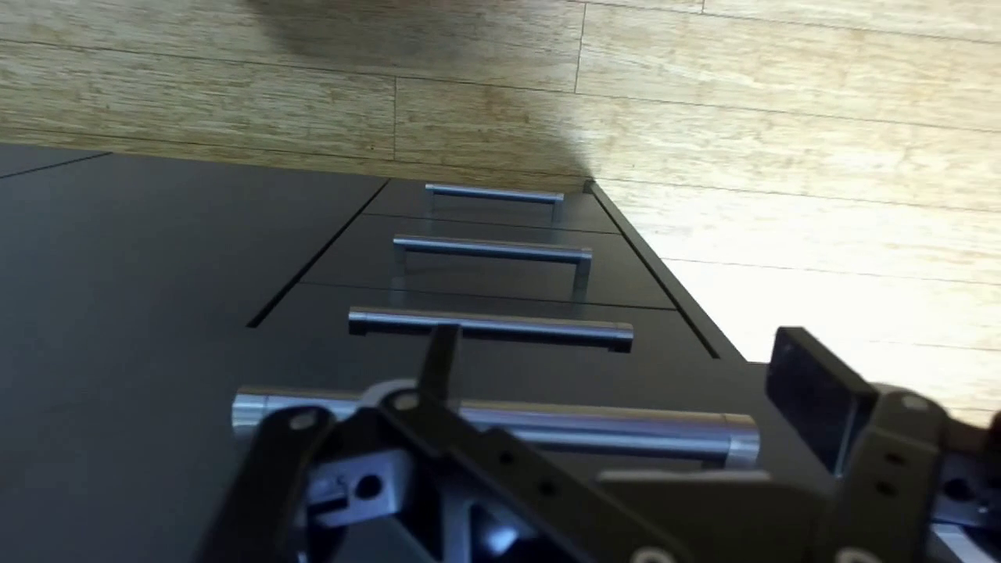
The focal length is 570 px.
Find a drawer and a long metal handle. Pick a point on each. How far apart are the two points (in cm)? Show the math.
Drawer: at (360, 263), depth ≈ 52.3 cm
Long metal handle: at (522, 329), depth ≈ 34.8 cm
Offset across the image ≈ 15.0 cm
Depth offset = 52.3 − 34.8 = 17.5 cm
Total distance = √(offset across the image² + depth offset²) = √(15.0² + 17.5²) = 23.0 cm
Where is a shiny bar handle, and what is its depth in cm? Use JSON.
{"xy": [550, 198], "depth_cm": 73.9}
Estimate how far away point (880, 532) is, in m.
0.074
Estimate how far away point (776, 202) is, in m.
1.045
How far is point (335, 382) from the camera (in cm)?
32.5
